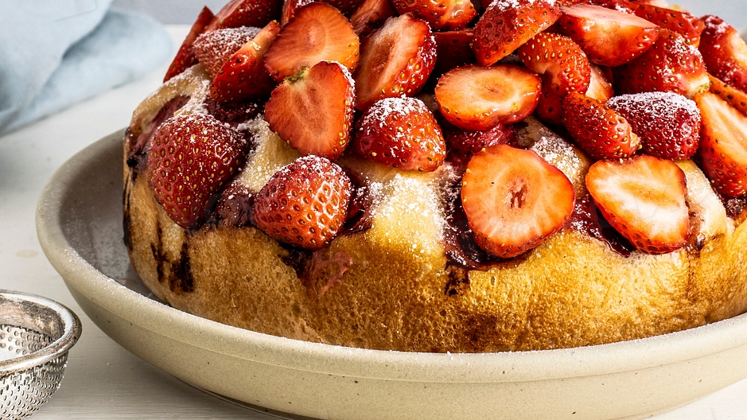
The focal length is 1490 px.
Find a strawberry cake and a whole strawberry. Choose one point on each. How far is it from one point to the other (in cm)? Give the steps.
Strawberry cake: at (454, 157), depth ≈ 48.3 cm
Whole strawberry: at (192, 165), depth ≈ 48.6 cm
Offset in the image plane ≈ 8.5 cm
Depth offset = 48.6 − 48.3 = 0.3 cm
Distance = √(offset in the image plane² + depth offset²) = √(8.5² + 0.3²) = 8.5 cm
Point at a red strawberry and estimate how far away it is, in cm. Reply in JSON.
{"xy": [514, 200], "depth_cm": 46.3}
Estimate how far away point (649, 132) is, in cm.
48.5
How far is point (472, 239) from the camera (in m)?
0.47
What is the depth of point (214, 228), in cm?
49.0
